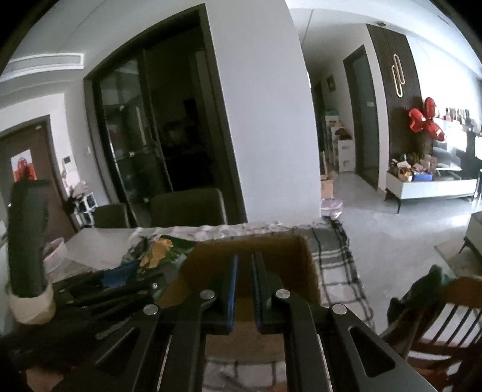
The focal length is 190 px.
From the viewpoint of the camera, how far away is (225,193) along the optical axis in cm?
159.2

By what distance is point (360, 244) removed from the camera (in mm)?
1364

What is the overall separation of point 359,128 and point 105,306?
3.445m

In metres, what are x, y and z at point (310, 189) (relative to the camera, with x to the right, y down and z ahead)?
(0.487, -0.135, 1.314)

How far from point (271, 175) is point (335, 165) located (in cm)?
243.5

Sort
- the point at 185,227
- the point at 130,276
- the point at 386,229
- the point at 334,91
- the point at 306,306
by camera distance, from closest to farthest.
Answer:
the point at 306,306
the point at 130,276
the point at 185,227
the point at 386,229
the point at 334,91

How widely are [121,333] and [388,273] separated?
1532 mm

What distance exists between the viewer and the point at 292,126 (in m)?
1.134

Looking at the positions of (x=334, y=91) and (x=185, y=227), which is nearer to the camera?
(x=185, y=227)

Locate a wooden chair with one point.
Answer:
[440,308]

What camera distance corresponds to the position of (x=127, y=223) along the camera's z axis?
79.0 centimetres

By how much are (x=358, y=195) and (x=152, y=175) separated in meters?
2.479

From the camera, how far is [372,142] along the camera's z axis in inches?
84.98

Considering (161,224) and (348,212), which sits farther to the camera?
(348,212)

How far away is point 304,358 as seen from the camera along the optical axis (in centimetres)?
4.2

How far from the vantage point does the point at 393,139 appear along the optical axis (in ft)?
5.155

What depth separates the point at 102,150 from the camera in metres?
1.548

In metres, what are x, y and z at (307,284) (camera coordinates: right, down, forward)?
(0.088, 0.105, 0.230)
